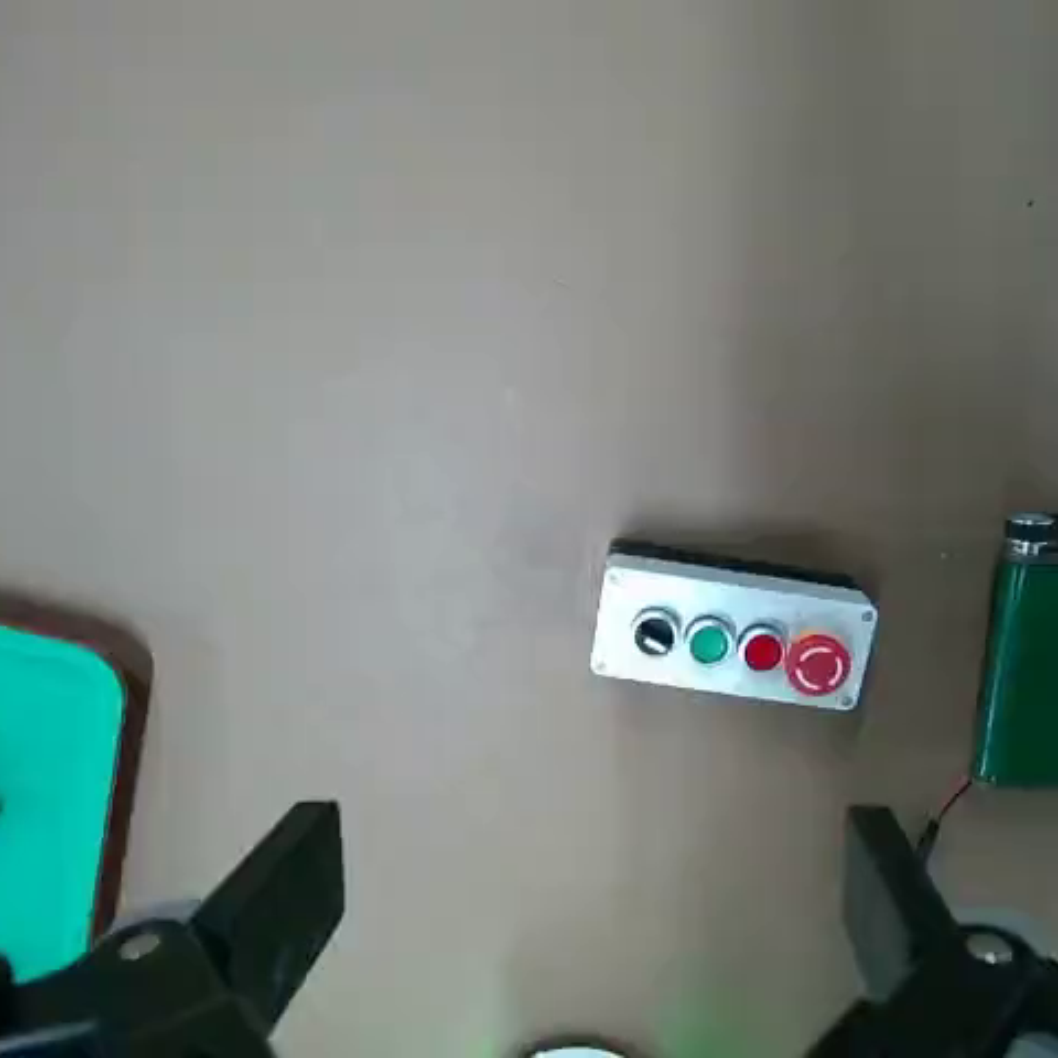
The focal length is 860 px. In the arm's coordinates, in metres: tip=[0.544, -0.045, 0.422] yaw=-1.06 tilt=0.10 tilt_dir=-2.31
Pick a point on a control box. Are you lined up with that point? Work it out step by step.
Control box: pixel (702, 622)
Going straight down, the gripper lands at: (622, 474)
Gap right in the image ~ 0.048 m
Gap up in the image ~ -0.081 m
Image right, in the arm's axes = (cos(yaw), sin(yaw)) = (cos(-1.06), sin(-1.06)) = (0.489, -0.872)
Image up, in the arm's axes = (-sin(yaw), cos(yaw)) = (0.872, 0.489)
Move = gap right * image right + gap up * image up = 0.048 * (0.489, -0.872) + (-0.081) * (0.872, 0.489) = (-0.047, -0.081) m
New position = tip + move = (0.544, -0.045) + (-0.047, -0.081) = (0.497, -0.126) m
Length of the move = sqrt((-0.047)**2 + (-0.081)**2) = 0.094 m
Lined up (within 0.02 m)? 0.094 >= 0.02, so no
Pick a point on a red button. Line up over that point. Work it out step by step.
Red button: pixel (821, 662)
Going straight down, the gripper lands at: (622, 474)
Gap right in the image ~ 0.117 m
Gap up in the image ~ -0.101 m
Image right, in the arm's axes = (cos(yaw), sin(yaw)) = (cos(-1.06), sin(-1.06)) = (0.489, -0.872)
Image up, in the arm's axes = (-sin(yaw), cos(yaw)) = (0.872, 0.489)
Move = gap right * image right + gap up * image up = 0.117 * (0.489, -0.872) + (-0.101) * (0.872, 0.489) = (-0.031, -0.151) m
New position = tip + move = (0.544, -0.045) + (-0.031, -0.151) = (0.513, -0.196) m
Length of the move = sqrt((-0.031)**2 + (-0.151)**2) = 0.154 m
Lined up to begin with (within 0.02 m)? 0.154 >= 0.02, so no
